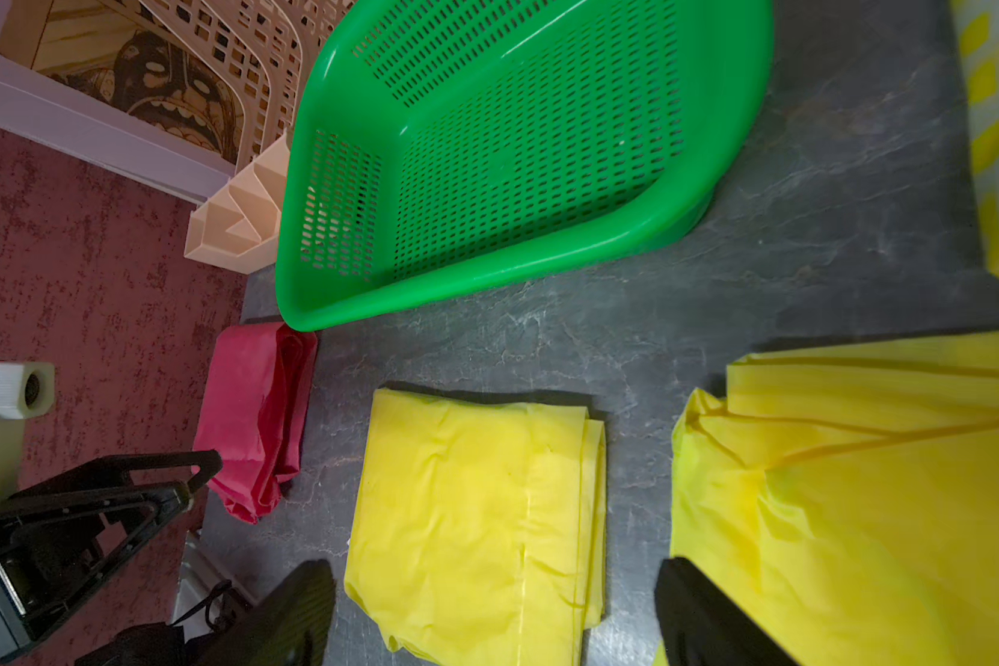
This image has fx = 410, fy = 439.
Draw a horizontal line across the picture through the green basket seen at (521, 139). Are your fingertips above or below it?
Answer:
below
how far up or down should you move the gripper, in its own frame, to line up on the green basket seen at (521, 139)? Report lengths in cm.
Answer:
8.8 centimeters up
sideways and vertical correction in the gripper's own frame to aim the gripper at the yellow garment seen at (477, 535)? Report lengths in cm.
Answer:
0.9 centimeters to the left, 14.9 centimeters down
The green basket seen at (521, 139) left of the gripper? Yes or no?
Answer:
no
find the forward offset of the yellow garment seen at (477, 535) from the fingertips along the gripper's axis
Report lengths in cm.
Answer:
around 14.4 centimeters
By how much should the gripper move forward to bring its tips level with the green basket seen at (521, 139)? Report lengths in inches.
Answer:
around 12.1 inches
